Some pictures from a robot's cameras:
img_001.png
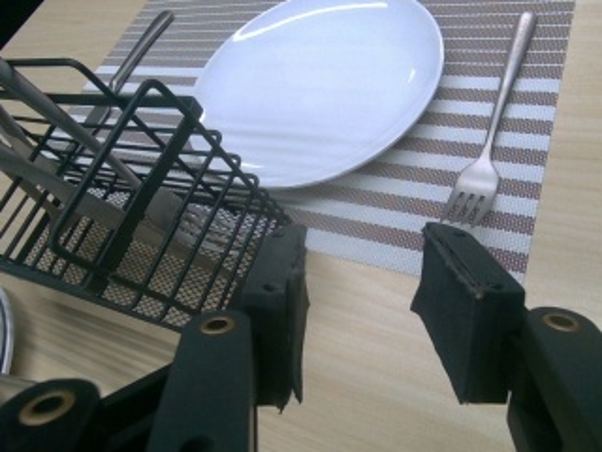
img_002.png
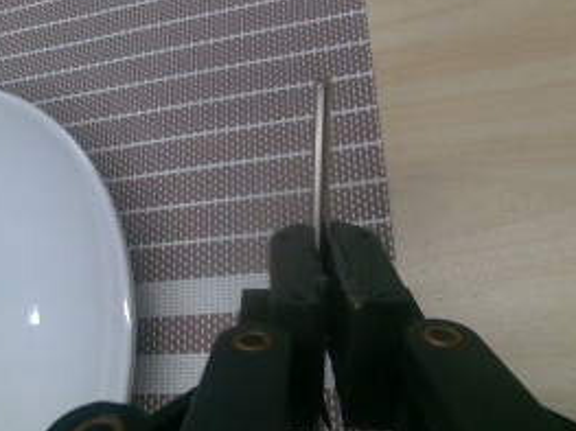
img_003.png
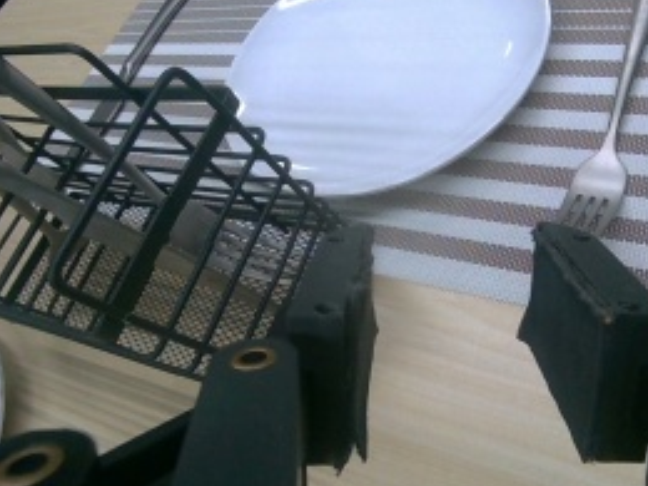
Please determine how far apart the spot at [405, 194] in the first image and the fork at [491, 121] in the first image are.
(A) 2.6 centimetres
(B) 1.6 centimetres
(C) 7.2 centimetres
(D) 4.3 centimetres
C
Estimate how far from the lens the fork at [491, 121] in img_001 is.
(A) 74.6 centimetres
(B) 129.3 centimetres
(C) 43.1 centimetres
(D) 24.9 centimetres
D
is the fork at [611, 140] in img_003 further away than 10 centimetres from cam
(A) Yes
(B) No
A
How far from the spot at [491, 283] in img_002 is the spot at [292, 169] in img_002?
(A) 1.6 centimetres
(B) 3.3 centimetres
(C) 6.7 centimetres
C
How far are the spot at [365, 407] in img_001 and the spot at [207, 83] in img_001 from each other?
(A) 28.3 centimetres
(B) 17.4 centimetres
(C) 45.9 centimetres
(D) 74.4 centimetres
A
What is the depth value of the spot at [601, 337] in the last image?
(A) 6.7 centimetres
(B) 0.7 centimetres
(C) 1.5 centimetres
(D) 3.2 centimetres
A
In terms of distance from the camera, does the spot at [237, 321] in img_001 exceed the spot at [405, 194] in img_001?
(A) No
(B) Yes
A
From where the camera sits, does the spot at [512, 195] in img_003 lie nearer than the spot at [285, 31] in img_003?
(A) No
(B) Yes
B
